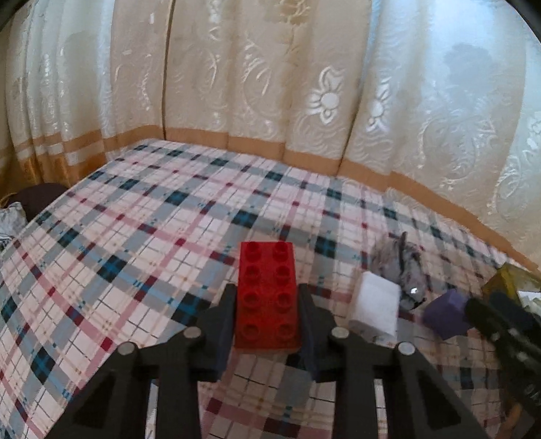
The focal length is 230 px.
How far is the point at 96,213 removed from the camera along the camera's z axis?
0.648 feet

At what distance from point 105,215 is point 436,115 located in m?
0.455

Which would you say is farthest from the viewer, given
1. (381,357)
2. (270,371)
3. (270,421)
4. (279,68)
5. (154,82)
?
(154,82)

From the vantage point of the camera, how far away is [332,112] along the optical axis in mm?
275

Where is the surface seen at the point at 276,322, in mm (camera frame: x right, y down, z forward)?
(3, 48, 96)

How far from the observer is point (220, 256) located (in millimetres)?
183

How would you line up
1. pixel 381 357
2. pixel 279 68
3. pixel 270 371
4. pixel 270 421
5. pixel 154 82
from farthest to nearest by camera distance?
pixel 154 82 → pixel 279 68 → pixel 270 371 → pixel 270 421 → pixel 381 357

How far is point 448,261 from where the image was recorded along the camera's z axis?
0.225m

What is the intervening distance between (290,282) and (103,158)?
0.572 meters

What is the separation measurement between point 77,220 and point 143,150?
0.193m

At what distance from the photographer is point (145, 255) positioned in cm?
16.9

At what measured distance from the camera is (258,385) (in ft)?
0.350

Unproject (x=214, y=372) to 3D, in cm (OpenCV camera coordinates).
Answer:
(-1.8, 5.0, 6.0)

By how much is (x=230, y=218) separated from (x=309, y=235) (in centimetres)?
8.1

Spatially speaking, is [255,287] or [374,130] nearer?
[255,287]

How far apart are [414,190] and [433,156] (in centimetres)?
6.9

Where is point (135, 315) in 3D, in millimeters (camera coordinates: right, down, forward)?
(-96, 66, 126)

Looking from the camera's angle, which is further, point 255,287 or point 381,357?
point 255,287

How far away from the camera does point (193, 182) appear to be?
0.267 m

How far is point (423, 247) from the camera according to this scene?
235 millimetres

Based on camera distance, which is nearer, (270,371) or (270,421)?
(270,421)

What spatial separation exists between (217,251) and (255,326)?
102 millimetres

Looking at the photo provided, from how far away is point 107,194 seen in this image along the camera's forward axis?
226 mm
